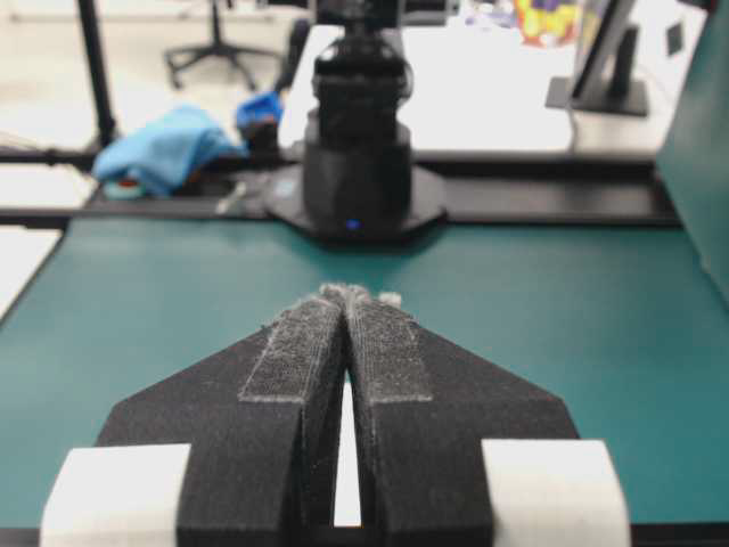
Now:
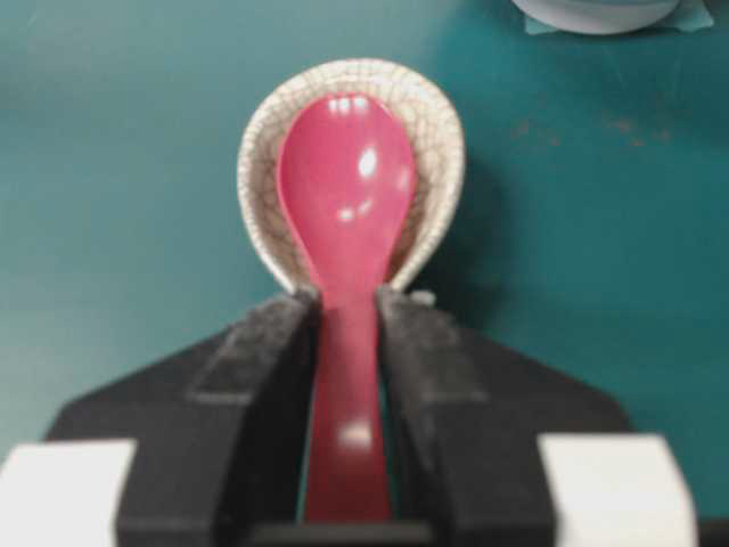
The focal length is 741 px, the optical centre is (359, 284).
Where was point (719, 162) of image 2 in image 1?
out of view
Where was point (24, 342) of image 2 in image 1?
out of view
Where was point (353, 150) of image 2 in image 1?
out of view
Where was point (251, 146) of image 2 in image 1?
out of view
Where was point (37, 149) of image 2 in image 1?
out of view
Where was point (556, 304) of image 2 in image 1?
out of view
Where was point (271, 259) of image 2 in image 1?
out of view
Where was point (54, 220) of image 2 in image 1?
out of view
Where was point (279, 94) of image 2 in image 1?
out of view
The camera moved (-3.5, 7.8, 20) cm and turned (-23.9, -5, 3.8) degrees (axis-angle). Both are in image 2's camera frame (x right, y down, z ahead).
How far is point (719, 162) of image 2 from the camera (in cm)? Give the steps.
In image 1: out of view, so can't triangulate
Estimated depth: about 22.9 cm
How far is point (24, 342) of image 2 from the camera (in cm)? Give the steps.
In image 1: out of view, so can't triangulate
Estimated depth: about 21.3 cm
